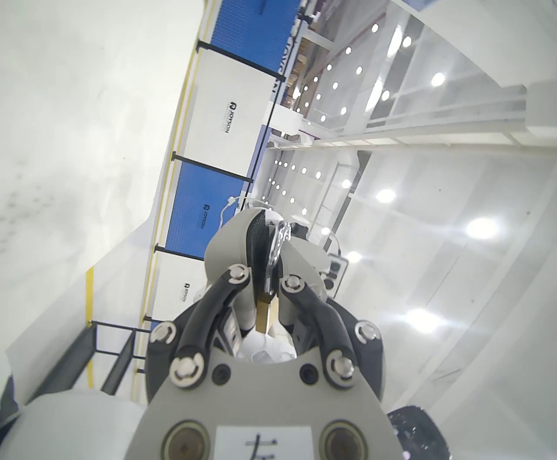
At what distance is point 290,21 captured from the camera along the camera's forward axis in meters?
2.492

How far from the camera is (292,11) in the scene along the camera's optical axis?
2.448 metres

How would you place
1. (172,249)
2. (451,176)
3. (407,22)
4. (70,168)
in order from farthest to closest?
1. (407,22)
2. (451,176)
3. (172,249)
4. (70,168)

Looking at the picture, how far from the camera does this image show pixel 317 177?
39.087ft

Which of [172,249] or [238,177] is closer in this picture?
[238,177]

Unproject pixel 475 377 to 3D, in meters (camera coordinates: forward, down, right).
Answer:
(5.271, 4.164, 5.788)

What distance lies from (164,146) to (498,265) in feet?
27.130

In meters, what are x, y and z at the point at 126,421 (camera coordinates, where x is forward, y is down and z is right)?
(0.339, 0.340, -0.257)

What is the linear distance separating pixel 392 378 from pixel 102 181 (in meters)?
9.768

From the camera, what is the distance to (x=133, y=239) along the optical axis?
246.5cm

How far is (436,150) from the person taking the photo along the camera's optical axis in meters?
7.177

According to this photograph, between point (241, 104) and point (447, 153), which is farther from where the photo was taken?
point (447, 153)

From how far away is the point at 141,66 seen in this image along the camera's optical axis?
321mm

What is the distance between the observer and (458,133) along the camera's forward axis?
560.1cm

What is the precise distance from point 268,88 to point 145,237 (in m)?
2.699

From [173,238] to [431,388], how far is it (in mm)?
8695

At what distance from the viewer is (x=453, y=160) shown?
6.695m

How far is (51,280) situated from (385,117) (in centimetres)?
1130.4

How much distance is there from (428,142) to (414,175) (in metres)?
1.248

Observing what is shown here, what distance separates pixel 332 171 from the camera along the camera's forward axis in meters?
10.942

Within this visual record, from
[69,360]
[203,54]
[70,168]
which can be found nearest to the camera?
[70,168]

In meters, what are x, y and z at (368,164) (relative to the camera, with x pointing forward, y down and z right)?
(9.660, -3.124, 4.583)

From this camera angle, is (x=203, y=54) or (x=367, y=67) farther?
(x=367, y=67)
